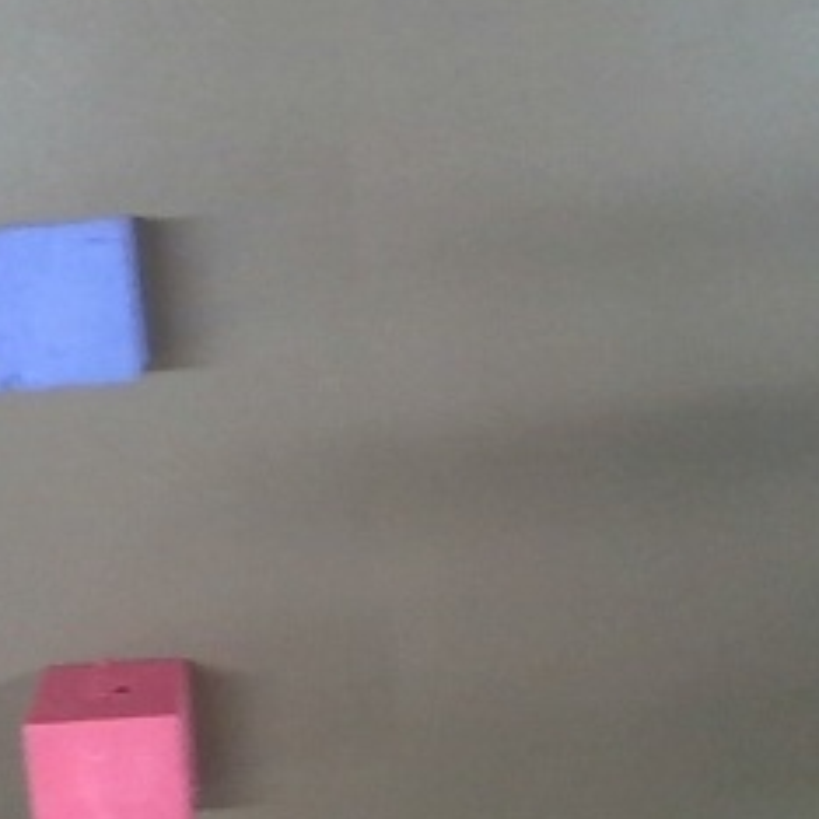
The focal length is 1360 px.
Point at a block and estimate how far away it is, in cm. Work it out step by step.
Location: (110, 722)
Edges: (26, 763), (194, 763)
Size in the image = 194 - 26 = 168 px
Physical size ≈ 6.5 cm
Distance = focal length × physical size / size in the image = 1360 × 6.5 / 168 = 52.6 cm
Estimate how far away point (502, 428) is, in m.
0.561
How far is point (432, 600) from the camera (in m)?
0.574
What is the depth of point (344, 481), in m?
0.564
